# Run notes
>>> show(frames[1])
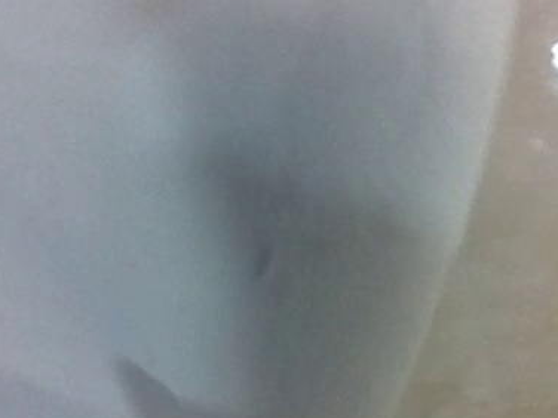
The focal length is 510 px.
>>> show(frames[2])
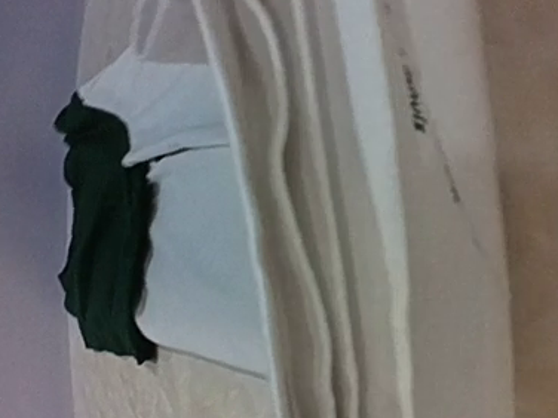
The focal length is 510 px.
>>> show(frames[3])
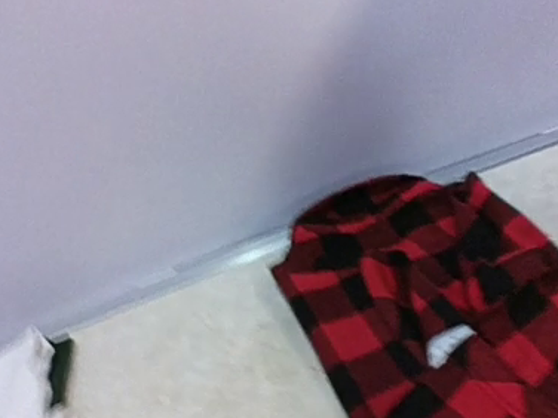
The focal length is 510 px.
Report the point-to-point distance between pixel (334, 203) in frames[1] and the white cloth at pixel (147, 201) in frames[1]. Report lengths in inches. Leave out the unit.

1.0

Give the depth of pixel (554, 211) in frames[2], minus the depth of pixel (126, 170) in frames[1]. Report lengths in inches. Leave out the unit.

3.2

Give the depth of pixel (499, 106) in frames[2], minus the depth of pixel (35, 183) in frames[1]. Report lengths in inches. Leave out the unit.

3.8

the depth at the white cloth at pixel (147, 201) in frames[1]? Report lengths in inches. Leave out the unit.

2.6

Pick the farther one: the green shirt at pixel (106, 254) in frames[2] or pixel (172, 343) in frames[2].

green shirt at pixel (106, 254) in frames[2]

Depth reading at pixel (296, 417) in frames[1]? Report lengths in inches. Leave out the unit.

3.5

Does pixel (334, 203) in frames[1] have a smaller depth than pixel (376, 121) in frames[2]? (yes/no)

Yes

